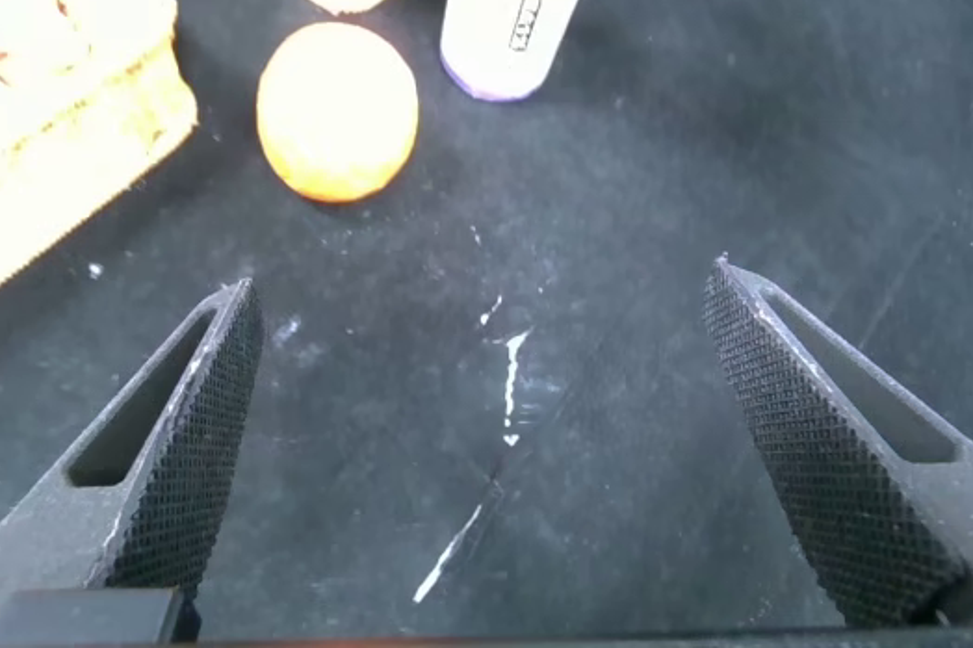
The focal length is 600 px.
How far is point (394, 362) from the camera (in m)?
0.274
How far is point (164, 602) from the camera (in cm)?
6.1
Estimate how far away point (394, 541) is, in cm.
24.6
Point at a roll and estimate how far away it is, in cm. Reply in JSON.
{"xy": [505, 32], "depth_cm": 29.5}
